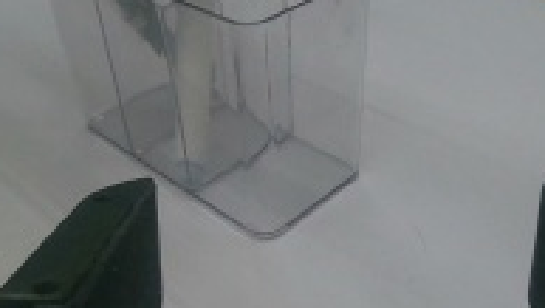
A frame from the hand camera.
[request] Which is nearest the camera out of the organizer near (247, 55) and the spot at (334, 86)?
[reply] organizer near (247, 55)
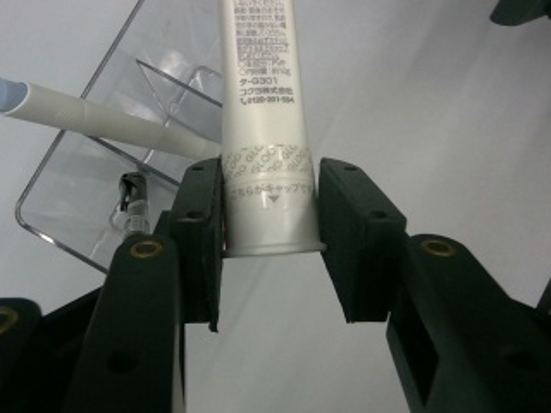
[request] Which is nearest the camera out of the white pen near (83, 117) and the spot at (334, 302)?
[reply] white pen near (83, 117)
